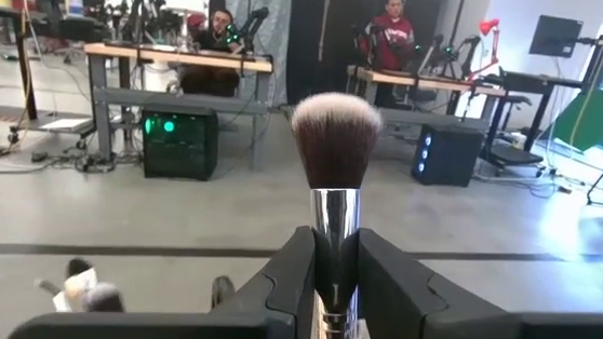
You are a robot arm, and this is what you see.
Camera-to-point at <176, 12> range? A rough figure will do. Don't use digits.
two hundred forty-nine centimetres

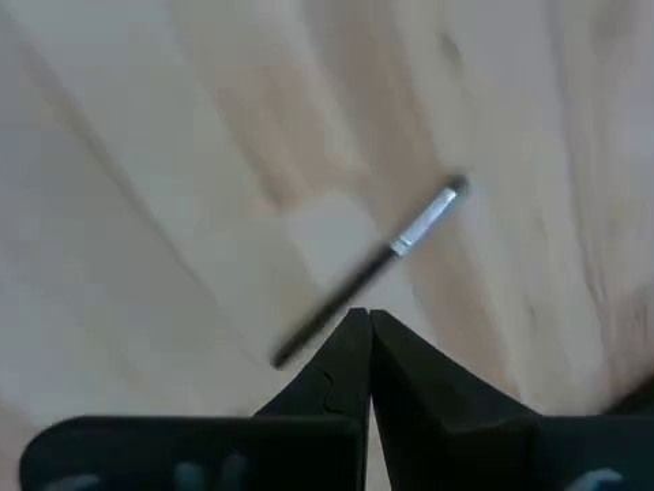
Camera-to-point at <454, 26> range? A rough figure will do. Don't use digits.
nineteen centimetres

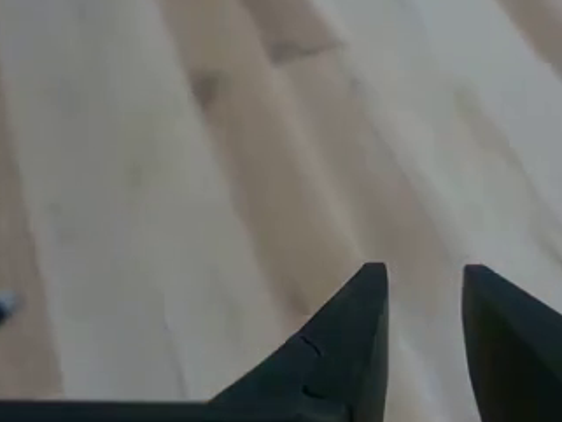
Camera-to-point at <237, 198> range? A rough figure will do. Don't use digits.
twenty-seven centimetres

